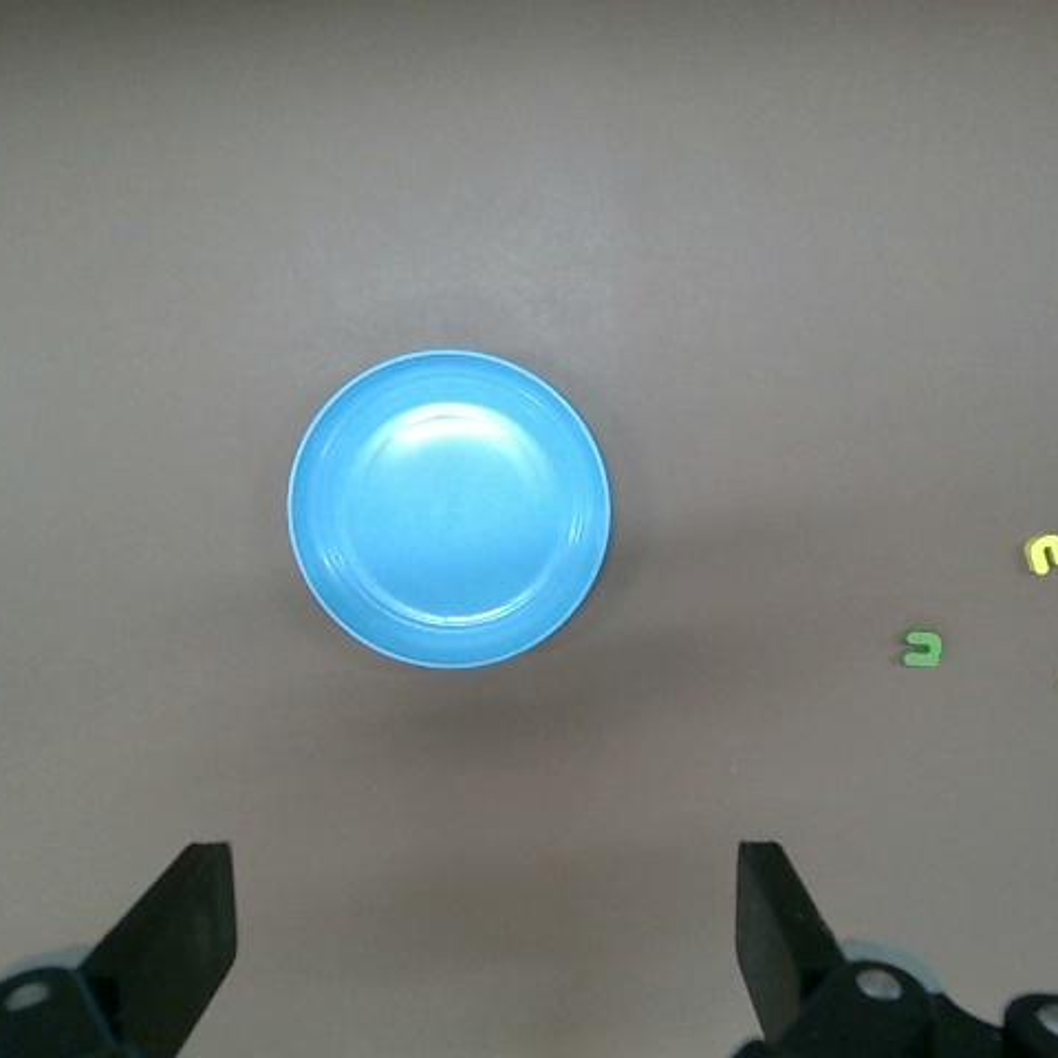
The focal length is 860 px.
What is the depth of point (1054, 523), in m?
0.560
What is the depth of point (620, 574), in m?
0.558
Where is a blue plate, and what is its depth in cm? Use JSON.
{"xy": [448, 505], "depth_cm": 54.5}
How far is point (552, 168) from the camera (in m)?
0.517
